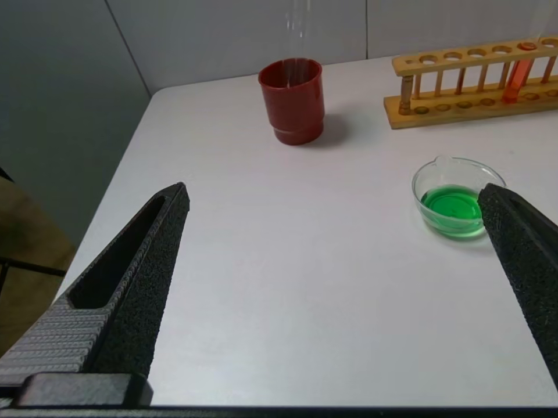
Query: Which one is closer up, the surface at (47,83) or the surface at (494,113)?
Result: The surface at (494,113)
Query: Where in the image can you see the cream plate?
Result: Can't see any cream plate
Query: Any red cup in view? Reply YES or NO.
Result: YES
